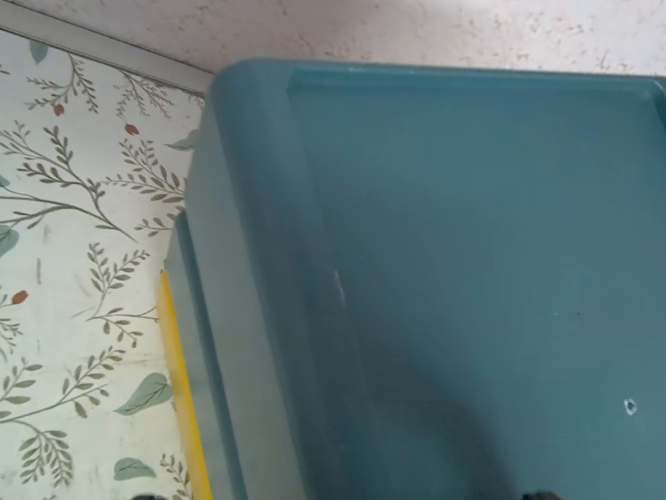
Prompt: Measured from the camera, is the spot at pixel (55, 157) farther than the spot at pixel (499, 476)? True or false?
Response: True

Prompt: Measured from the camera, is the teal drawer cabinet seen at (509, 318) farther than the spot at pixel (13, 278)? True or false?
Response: False

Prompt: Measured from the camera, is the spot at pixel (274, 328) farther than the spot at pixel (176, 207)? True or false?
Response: False

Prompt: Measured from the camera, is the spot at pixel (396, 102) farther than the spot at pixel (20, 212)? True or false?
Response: False

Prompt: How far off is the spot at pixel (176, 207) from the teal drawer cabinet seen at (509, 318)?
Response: Roughly 253 millimeters

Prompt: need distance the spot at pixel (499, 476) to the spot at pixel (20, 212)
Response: Roughly 294 millimeters

